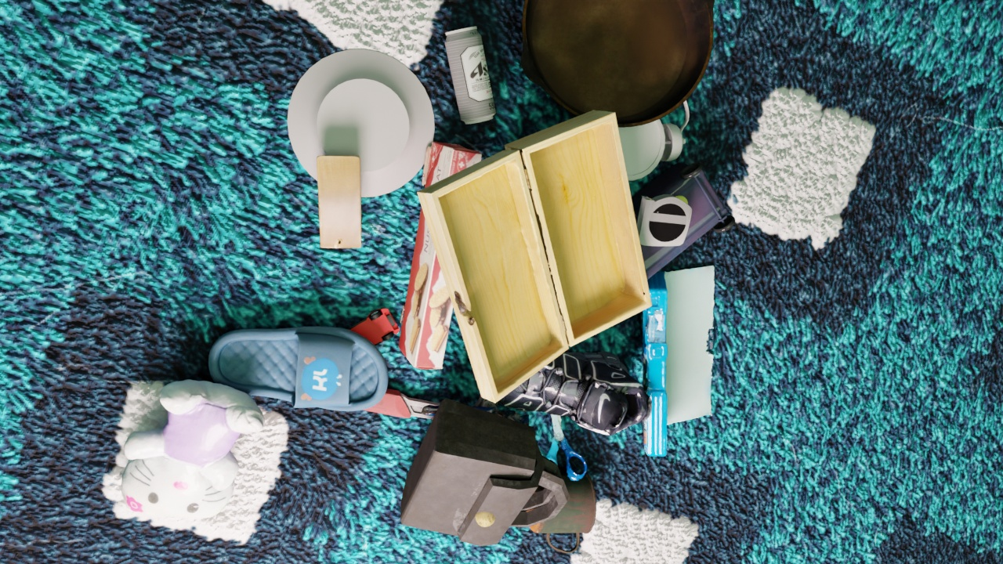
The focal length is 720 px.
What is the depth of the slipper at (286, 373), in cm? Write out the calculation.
Opposite edges: (209, 369), (387, 369)
Physical size across the view ≈ 21.4 cm
Apparent size = 387 − 209 = 178 px
Depth = focal length × physical size / apparent size = 720 × 21.4 / 178 = 86.6 cm
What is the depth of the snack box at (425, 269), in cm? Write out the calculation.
Opposite edges: (455, 144), (414, 367)
Physical size across the view ≈ 27.9 cm
Apparent size = √((455 − 414)² + (367 − 144)²) = 227 px
Depth = focal length × physical size / apparent size = 720 × 27.9 / 227 = 88.5 cm
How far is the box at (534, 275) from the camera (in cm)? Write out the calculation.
Opposite edges: (512, 142), (575, 345)
Physical size across the view ≈ 23.8 cm
Apparent size = √((575 − 512)² + (345 − 142)²) = 213 px
Depth = focal length × physical size / apparent size = 720 × 23.8 / 213 = 80.5 cm
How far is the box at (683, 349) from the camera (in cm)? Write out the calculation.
Opposite edges: (666, 271), (664, 456)
Physical size across the view ≈ 26.4 cm
Apparent size = √((666 − 664)² + (456 − 271)²) = 185 px
Depth = focal length × physical size / apparent size = 720 × 26.4 / 185 = 102.7 cm
